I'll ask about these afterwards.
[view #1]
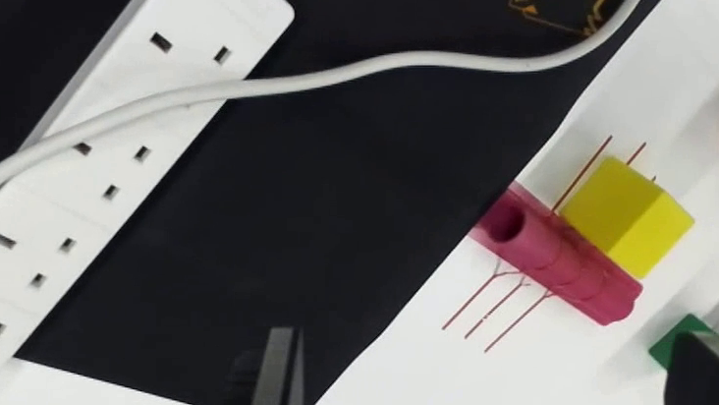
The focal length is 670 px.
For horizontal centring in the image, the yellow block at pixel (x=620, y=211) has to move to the left.
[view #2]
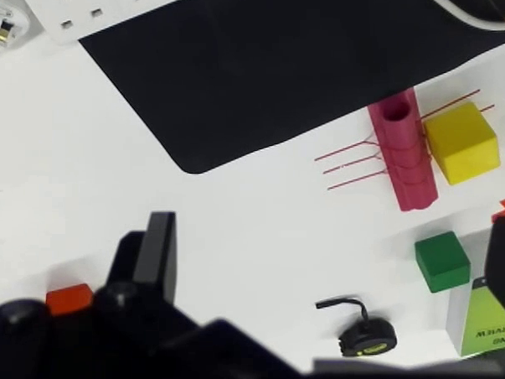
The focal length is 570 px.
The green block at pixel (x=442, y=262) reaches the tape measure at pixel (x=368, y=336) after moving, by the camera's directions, 53 millimeters left, 134 millimeters down and 144 millimeters forward.
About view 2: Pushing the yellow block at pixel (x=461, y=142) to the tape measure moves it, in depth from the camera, farther
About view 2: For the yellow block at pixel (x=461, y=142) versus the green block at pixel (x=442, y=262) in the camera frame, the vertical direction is up.
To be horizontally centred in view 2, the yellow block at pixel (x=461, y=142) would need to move left.
